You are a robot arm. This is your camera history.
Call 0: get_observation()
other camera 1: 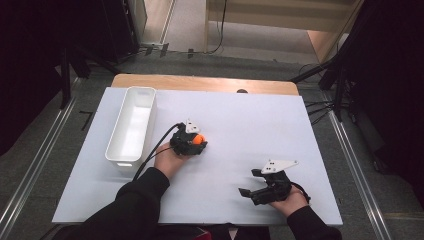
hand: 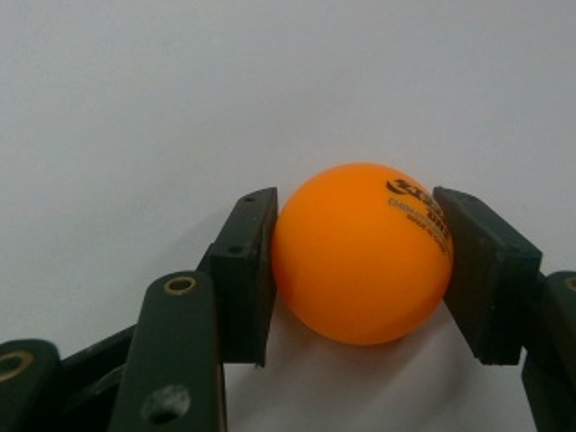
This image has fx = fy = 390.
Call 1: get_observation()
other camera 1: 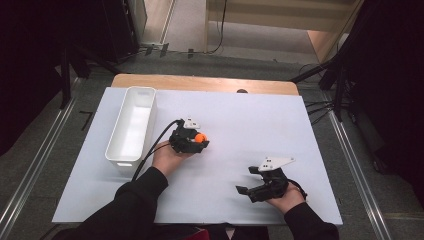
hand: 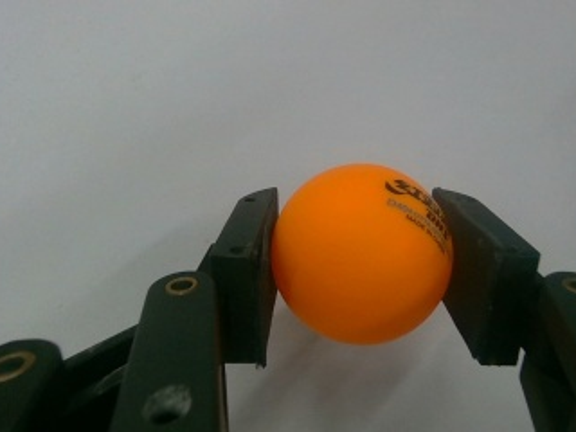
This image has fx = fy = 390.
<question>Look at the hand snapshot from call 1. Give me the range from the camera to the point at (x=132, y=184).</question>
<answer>14.9 centimeters</answer>
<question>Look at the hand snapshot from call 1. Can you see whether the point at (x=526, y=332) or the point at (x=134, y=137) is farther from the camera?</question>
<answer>the point at (x=134, y=137)</answer>
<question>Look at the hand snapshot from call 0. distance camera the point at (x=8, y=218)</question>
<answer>12.5 centimeters</answer>
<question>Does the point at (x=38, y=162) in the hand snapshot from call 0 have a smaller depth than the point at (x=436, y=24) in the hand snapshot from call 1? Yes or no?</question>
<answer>yes</answer>
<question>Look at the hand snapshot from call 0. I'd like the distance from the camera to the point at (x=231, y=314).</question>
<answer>7.4 centimeters</answer>
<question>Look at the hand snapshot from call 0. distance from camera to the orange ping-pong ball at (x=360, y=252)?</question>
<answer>6.4 centimeters</answer>
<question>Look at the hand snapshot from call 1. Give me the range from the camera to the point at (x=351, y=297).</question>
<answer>6.8 centimeters</answer>
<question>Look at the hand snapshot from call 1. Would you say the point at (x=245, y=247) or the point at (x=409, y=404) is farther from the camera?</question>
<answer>the point at (x=409, y=404)</answer>
